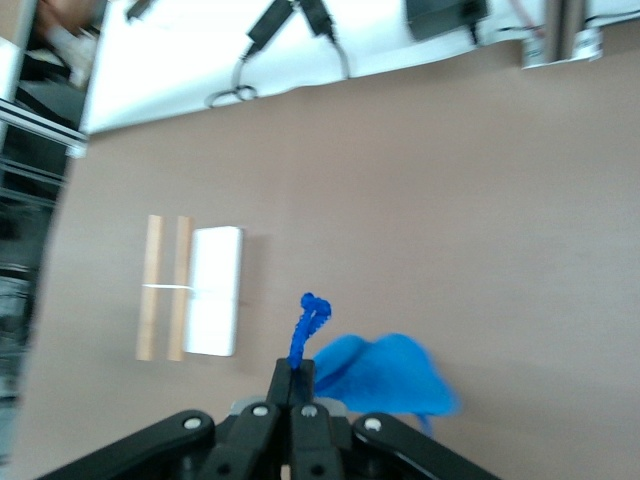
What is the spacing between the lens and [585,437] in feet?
1.429

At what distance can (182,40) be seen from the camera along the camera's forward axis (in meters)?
0.957

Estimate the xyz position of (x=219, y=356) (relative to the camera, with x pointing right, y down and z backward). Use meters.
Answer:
(-0.191, 0.213, -0.714)

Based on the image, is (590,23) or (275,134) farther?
(275,134)

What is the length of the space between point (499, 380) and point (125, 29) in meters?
1.275

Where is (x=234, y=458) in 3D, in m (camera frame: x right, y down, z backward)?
(-0.021, 0.051, -0.090)

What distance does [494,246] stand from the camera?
52.0cm

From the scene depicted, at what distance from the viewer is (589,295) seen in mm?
459

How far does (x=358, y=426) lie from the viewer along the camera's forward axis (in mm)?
109

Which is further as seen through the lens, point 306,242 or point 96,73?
point 96,73

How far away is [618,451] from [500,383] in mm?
128

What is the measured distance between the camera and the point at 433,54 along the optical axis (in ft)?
2.022

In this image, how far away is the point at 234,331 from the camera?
708mm

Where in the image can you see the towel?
[385,374]

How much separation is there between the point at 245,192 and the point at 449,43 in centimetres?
44.0

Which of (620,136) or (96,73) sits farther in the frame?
(96,73)

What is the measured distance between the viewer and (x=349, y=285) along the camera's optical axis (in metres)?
0.614

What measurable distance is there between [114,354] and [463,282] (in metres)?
0.766
